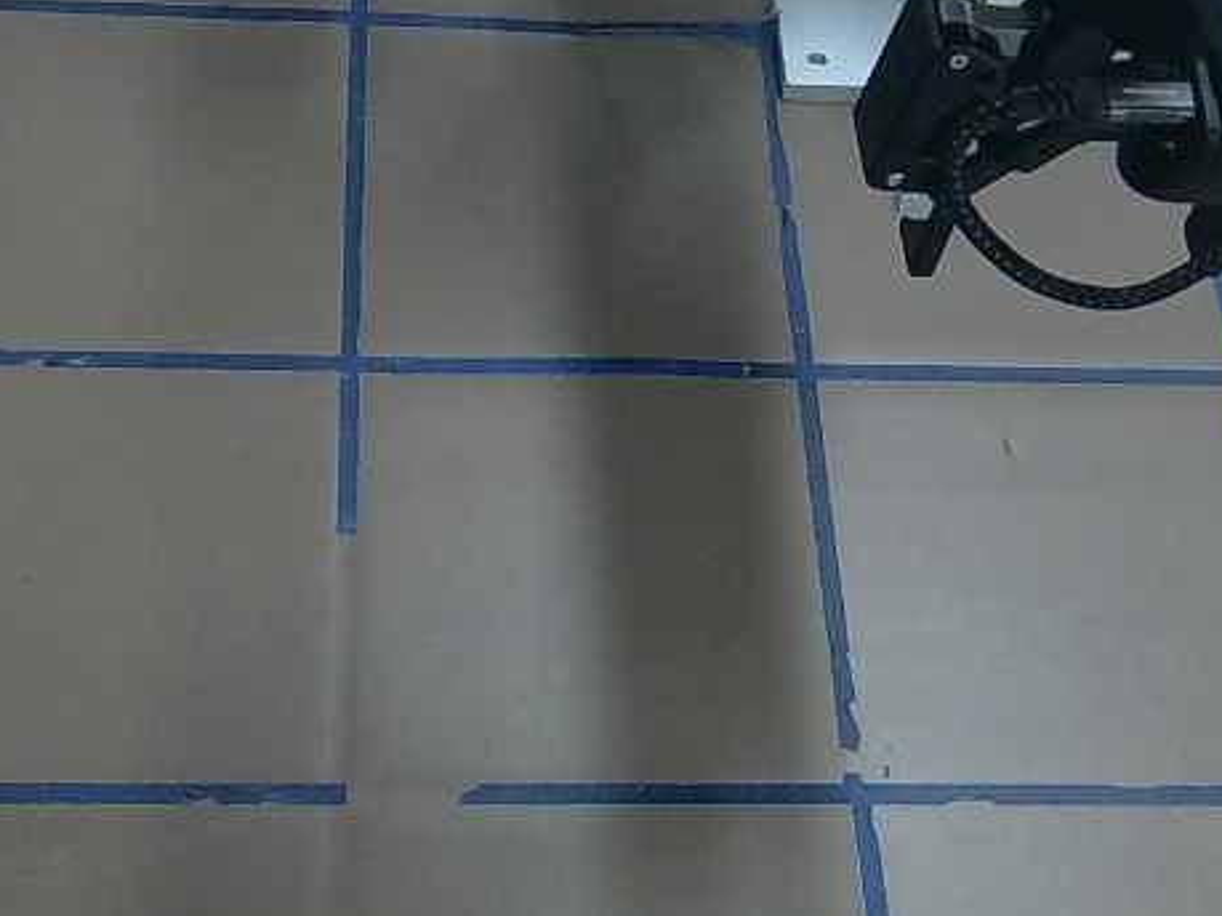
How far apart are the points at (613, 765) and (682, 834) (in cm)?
4.5
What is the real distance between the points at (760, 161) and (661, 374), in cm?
15.8
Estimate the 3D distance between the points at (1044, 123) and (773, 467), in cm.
45.0
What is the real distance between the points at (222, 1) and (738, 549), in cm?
45.9
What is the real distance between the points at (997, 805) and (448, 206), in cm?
43.4
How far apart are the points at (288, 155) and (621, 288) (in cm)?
20.3
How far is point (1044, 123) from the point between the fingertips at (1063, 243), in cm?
8.2
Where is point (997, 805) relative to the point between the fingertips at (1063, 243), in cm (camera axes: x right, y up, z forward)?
5.7, -22.0, 28.5
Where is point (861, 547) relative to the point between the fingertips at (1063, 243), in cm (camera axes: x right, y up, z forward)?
0.7, -10.1, 35.2
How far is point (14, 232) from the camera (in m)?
1.000
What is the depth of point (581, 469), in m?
0.945
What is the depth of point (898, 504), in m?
0.944
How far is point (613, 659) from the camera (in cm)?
89.5
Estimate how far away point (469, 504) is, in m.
0.934
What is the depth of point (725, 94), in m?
1.079
